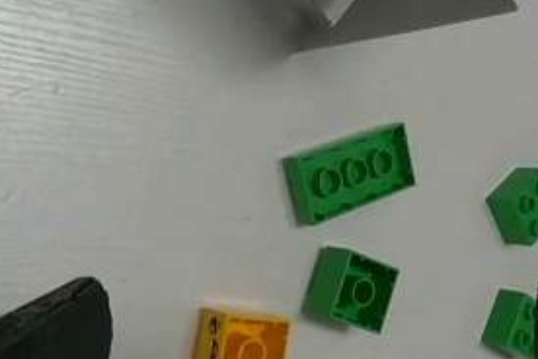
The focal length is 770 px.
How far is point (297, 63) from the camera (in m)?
0.34
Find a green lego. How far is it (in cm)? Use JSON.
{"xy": [336, 176], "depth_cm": 34.9}
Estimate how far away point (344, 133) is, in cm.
36.3
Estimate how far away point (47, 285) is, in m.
0.28
